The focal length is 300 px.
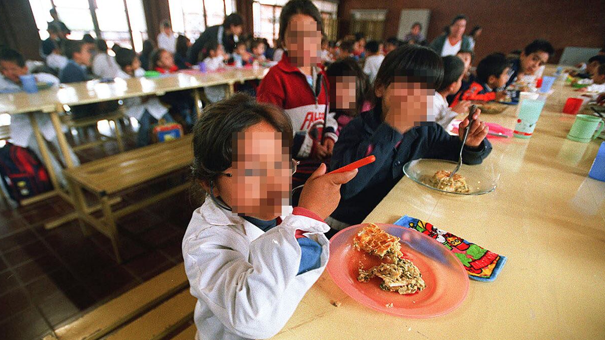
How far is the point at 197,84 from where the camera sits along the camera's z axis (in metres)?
3.41

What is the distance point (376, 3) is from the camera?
463 inches

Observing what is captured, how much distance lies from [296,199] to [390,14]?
12.9m

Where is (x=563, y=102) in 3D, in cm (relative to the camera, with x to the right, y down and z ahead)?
(256, -67, 299)

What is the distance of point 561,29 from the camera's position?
907cm

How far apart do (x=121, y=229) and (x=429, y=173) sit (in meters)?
2.25

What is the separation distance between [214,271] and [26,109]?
2388mm

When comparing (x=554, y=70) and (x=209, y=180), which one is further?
(x=554, y=70)

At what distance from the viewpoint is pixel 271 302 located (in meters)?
0.56

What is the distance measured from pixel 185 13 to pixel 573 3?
10842mm

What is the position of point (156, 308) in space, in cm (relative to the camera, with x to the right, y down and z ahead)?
(-55, 52, 111)

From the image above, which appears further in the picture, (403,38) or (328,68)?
(403,38)

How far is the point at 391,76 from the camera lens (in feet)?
3.80

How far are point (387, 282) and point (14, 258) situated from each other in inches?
101

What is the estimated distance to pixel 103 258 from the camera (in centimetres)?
201

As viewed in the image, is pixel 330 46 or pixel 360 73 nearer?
pixel 360 73

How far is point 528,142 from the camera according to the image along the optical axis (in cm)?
180

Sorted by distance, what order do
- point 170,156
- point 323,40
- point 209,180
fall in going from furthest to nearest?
1. point 170,156
2. point 323,40
3. point 209,180

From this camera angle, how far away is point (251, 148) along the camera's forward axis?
631mm

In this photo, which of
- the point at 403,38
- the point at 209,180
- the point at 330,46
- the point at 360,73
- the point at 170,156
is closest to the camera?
the point at 209,180

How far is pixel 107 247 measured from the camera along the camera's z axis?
2.13 meters

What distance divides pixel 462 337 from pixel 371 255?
10.6 inches

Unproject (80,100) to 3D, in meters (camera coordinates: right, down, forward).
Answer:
(-1.83, -0.57, 2.43)
